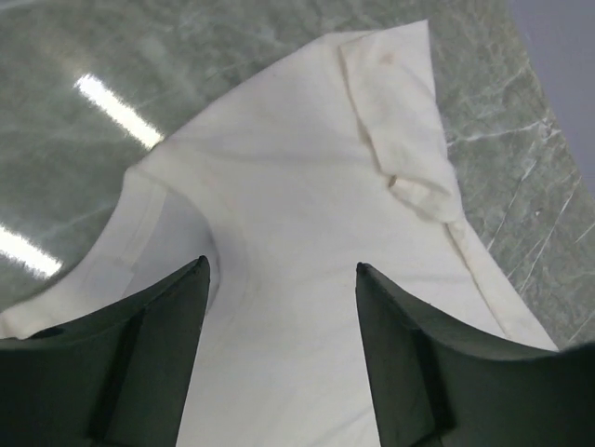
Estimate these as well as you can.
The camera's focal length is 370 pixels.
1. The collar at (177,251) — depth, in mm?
272 mm
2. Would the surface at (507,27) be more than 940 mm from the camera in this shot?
no
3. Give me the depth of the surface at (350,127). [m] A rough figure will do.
0.32 m
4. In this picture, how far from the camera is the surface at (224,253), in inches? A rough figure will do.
11 in
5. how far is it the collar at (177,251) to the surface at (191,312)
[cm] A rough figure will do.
16 cm
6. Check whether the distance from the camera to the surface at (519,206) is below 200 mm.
no
